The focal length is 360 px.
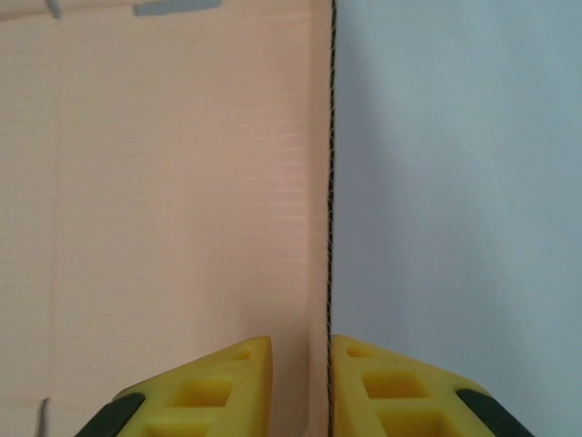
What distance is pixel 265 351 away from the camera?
8.2 centimetres

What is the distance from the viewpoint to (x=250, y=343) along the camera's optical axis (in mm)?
85

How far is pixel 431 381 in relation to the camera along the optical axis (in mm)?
68

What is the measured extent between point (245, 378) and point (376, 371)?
26 mm

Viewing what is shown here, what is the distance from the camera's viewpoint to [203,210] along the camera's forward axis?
0.114m

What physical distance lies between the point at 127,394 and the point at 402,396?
0.178 ft

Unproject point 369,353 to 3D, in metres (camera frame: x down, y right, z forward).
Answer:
(0.030, 0.017, 0.079)

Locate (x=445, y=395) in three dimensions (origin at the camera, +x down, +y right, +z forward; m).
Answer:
(0.032, 0.027, 0.063)

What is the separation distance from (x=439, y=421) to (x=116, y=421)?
0.053 meters

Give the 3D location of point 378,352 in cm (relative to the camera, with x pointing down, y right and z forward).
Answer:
(3.0, 1.9, 7.9)

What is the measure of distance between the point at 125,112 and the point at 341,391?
10.5cm

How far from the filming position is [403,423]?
0.196 ft

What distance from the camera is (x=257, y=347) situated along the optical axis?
0.083 metres

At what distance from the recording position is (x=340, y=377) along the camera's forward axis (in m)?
0.070

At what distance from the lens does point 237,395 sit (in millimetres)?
65

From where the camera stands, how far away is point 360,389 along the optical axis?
6.6 centimetres
